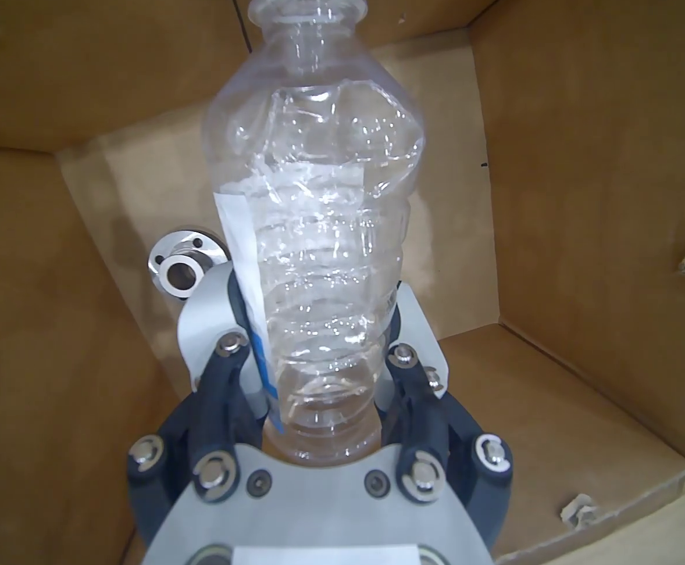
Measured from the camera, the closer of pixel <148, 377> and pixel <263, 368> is pixel <263, 368>.
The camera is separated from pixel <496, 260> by 23.5 cm.
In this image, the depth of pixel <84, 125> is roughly 14.7 cm.
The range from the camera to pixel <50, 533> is 10.3 cm.
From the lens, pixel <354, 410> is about 10.1 cm away.
